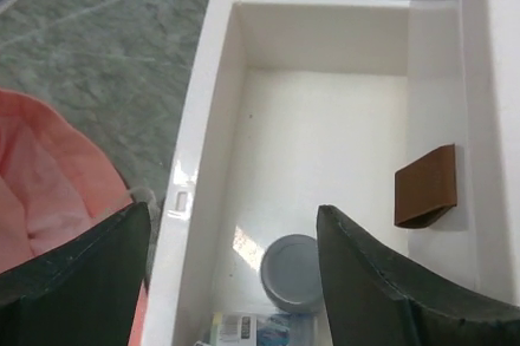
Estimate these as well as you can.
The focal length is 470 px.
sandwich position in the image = No sandwich visible
